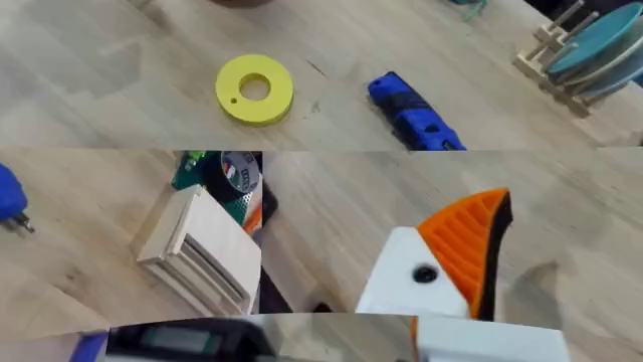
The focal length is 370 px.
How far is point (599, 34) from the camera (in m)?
0.466
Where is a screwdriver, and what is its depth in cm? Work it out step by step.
Pixel: (412, 115)
Endpoints: (396, 136), (429, 105)
Apparent size = sqrt((429 - 396)^2 + (136 - 105)^2) = 45 px
Physical size: about 5.4 cm
Depth = focal length * physical size / apparent size = 370 * 5.4 / 45 = 44.4 cm
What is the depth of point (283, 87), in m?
0.438
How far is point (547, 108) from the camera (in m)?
0.528
